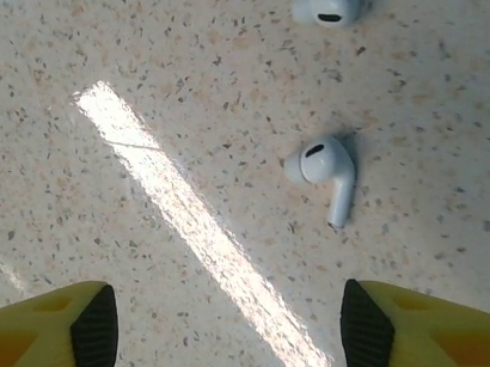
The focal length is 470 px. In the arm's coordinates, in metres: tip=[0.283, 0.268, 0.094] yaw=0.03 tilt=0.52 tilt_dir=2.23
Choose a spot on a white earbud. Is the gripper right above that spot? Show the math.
White earbud: at (330, 5)
Going straight down, the gripper lands at: (301, 213)
Gap right in the picture ≈ 0.012 m
Gap up in the picture ≈ 0.072 m
Picture right, in the arm's axes = (cos(yaw), sin(yaw)) = (cos(0.03), sin(0.03)) = (1.000, 0.030)
Picture up, in the arm's axes = (-sin(yaw), cos(yaw)) = (-0.030, 1.000)
Move = gap right × picture right + gap up × picture up = 0.012 × (1.000, 0.030) + 0.072 × (-0.030, 1.000) = (0.010, 0.072) m
Goal = tip + move = (0.283, 0.268) + (0.010, 0.072) = (0.293, 0.340) m
Length of the move = √(0.010² + 0.072²) = 0.073 m
Lined up (within 0.02 m)? 0.073 ≥ 0.02, so no
